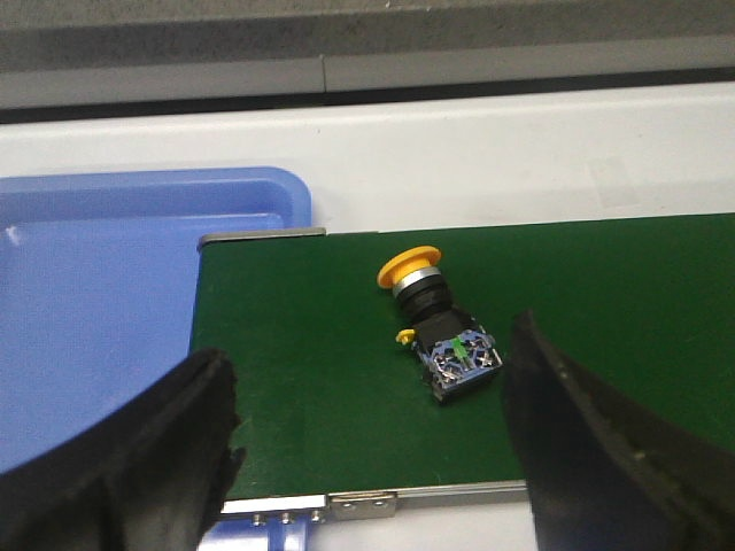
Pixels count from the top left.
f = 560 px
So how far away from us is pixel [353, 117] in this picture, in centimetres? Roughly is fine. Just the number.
49

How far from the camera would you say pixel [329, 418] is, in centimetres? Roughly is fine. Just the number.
29

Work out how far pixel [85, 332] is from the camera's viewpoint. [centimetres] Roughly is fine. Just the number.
39

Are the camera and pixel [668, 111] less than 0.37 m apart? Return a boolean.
False

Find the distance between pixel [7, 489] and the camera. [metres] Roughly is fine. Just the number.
0.07

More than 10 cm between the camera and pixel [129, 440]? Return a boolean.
False

